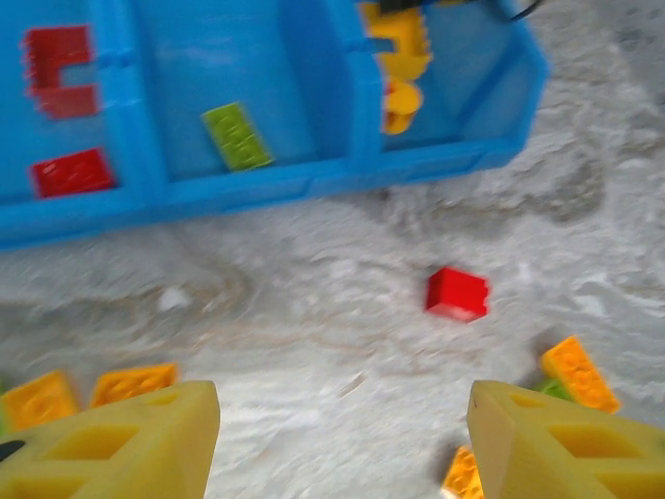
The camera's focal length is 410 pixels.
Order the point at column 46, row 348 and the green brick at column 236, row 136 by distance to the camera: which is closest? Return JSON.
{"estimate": "point at column 46, row 348"}
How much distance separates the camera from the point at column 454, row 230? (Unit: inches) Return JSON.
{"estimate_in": 14.7}
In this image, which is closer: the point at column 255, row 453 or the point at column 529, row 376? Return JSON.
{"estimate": "point at column 255, row 453"}
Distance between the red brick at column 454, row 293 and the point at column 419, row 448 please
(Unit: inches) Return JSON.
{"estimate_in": 4.6}
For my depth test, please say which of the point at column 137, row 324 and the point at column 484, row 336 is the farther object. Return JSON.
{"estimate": "point at column 484, row 336"}
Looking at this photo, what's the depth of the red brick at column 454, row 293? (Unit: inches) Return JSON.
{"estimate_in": 12.4}
